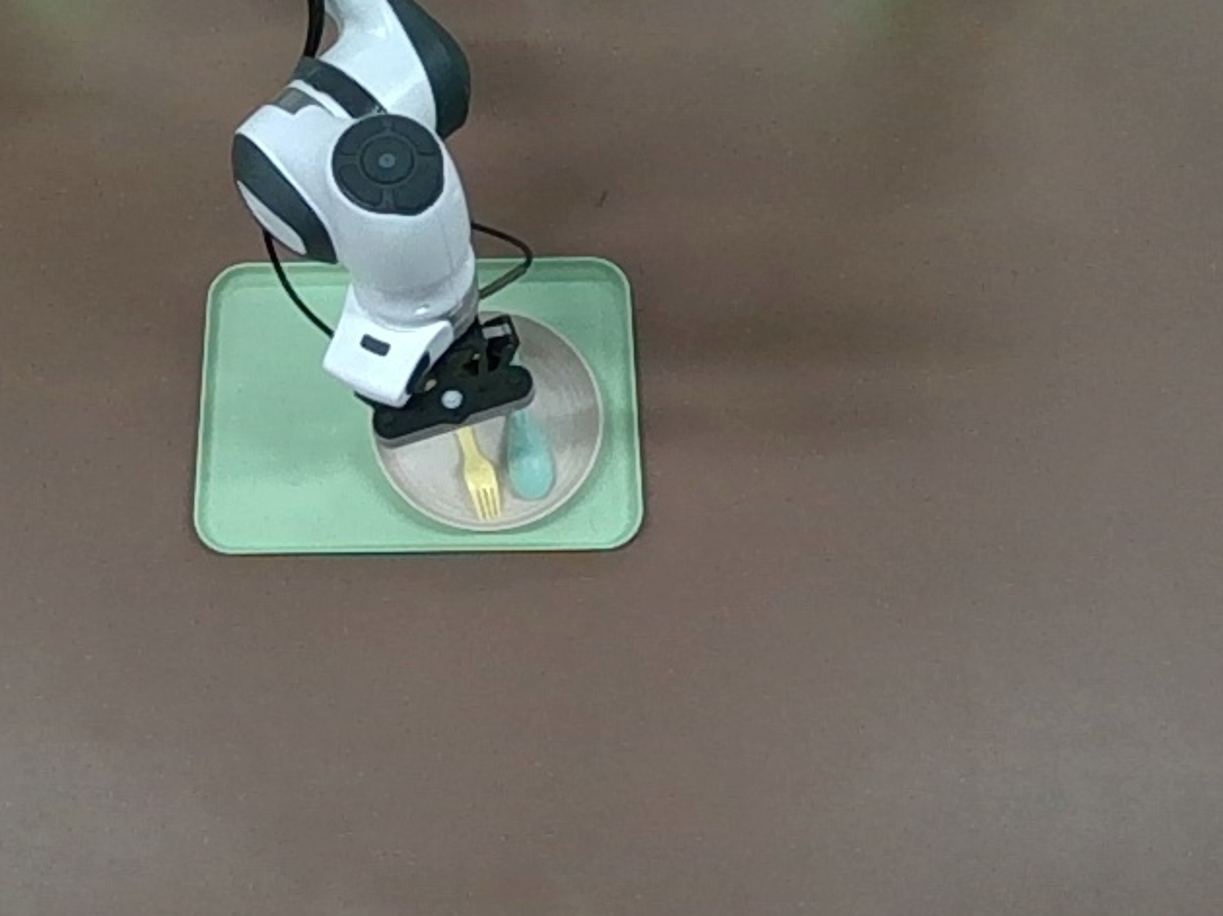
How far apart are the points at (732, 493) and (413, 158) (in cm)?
48.0
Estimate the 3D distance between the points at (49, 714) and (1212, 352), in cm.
105.4
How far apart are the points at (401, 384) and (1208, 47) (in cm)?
91.7
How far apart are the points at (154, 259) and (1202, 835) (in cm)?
99.5
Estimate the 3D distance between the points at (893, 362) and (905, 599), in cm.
21.2
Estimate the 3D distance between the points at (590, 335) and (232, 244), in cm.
34.2
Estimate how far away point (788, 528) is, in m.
1.091
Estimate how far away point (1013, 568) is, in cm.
107.5
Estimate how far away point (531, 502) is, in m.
1.087
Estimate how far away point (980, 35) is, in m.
1.256
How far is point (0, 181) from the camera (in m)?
1.227
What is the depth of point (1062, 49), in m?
1.254
